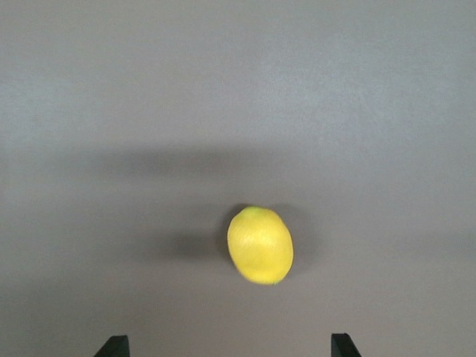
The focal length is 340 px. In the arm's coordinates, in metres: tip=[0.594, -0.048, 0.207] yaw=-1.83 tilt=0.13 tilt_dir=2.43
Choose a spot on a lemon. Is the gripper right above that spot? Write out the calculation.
Lemon: at (261, 244)
Spot straight below the gripper: (249, 241)
Gap right in the image ≈ 0.010 m
Gap up in the image ≈ -0.003 m
Image right, in the arm's axes = (cos(yaw), sin(yaw)) = (cos(-1.83), sin(-1.83)) = (-0.256, -0.967)
Image up, in the arm's axes = (-sin(yaw), cos(yaw)) = (0.967, -0.256)
Move = gap right × image right + gap up × image up = 0.010 × (-0.256, -0.967) + (-0.003) × (0.967, -0.256) = (-0.005, -0.009) m
New position = tip + move = (0.594, -0.048) + (-0.005, -0.009) = (0.589, -0.057) m
Distance to move = √((-0.005)² + (-0.009)²) = 0.010 m
Lined up (within 0.02 m)? 0.010 < 0.02, so yes
